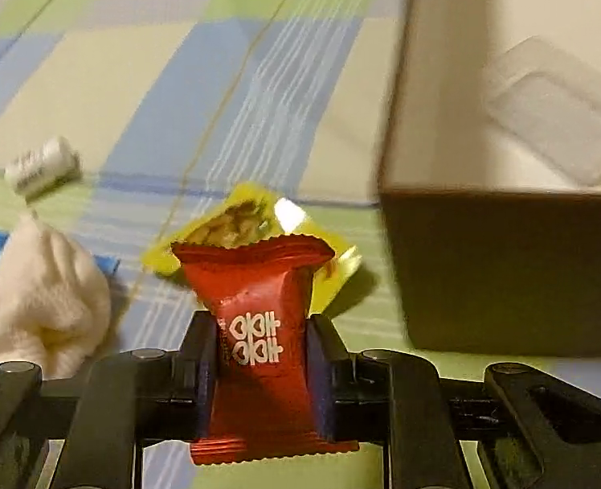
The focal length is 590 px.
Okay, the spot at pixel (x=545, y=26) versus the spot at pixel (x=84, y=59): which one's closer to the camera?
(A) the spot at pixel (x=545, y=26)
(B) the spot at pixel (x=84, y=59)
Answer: A
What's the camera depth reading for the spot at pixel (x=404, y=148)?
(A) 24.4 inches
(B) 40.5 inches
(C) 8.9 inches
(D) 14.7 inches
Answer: C
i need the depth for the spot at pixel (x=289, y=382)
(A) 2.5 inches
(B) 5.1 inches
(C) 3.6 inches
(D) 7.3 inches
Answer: B
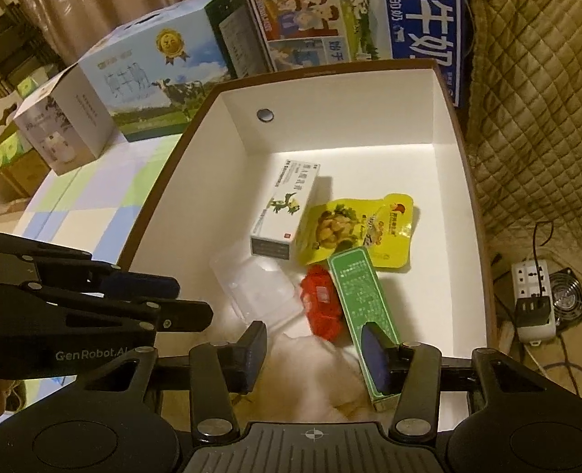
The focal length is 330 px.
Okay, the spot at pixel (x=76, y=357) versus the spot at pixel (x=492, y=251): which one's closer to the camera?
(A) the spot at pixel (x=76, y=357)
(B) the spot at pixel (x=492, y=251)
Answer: A
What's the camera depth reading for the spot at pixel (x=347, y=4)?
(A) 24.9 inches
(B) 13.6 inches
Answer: B
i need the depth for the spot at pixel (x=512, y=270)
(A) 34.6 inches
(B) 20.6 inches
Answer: B
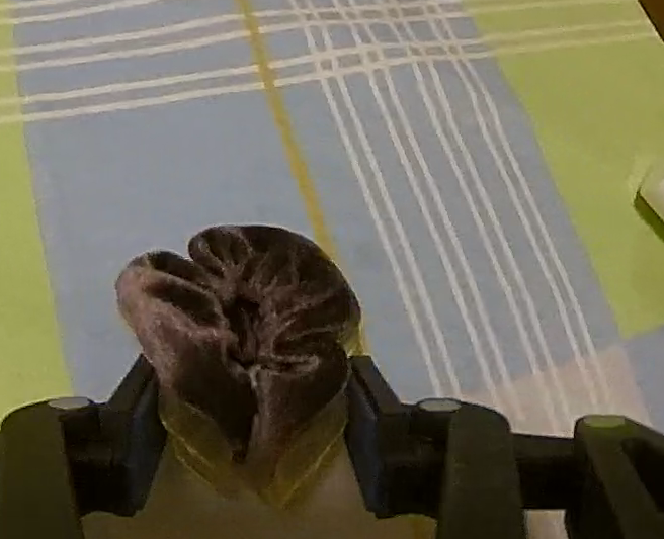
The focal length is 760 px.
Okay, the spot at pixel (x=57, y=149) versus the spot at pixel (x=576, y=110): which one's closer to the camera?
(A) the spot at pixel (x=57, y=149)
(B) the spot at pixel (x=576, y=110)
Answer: A
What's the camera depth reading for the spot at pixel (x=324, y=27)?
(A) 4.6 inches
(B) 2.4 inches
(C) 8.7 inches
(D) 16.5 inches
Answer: C
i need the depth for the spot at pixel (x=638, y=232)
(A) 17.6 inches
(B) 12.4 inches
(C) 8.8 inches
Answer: C
